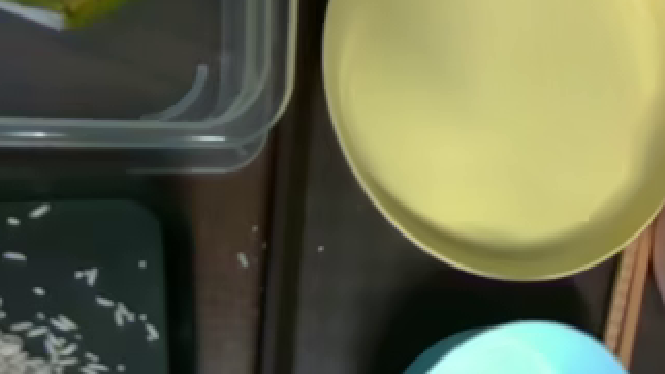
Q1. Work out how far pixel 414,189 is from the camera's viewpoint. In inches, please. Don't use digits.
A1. eleven inches

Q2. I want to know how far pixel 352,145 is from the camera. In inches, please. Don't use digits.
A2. eleven inches

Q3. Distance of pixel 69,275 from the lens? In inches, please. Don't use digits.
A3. eleven inches

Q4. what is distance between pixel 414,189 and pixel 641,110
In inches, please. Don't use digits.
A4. five inches

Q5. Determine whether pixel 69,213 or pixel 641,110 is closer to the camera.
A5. pixel 69,213

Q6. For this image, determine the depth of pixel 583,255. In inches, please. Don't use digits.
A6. twelve inches

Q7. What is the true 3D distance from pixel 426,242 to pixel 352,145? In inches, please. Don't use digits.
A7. two inches

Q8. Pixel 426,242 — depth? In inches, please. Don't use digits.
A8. eleven inches

